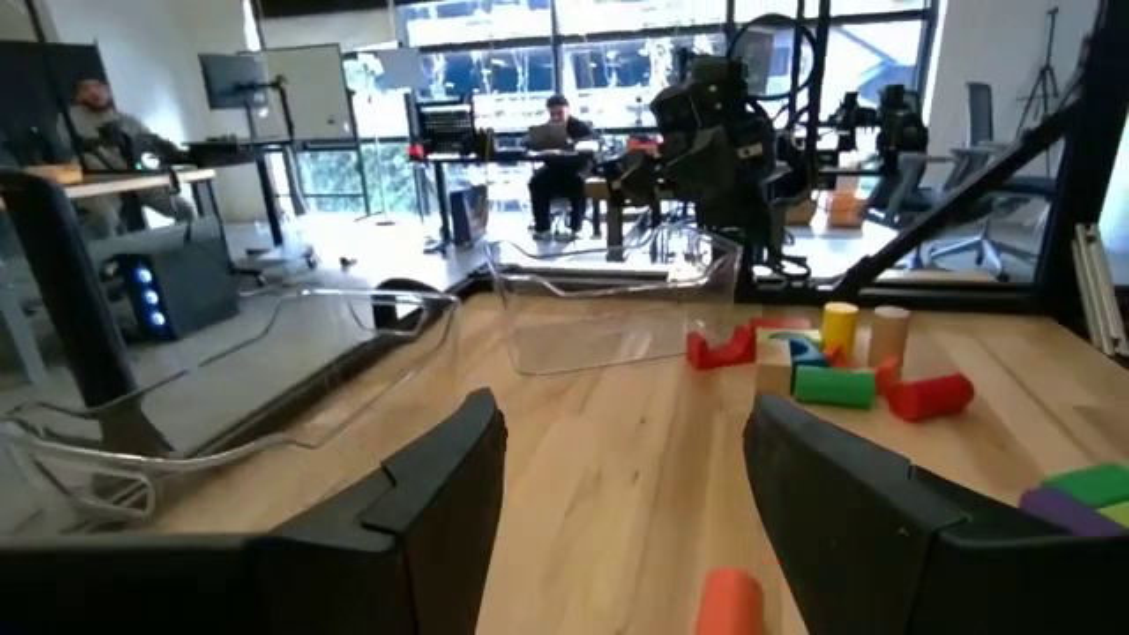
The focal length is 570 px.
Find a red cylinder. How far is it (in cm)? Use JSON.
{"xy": [923, 399], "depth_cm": 42.4}
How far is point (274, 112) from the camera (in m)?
3.514
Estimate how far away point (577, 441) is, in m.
0.442
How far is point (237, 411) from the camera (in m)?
0.497
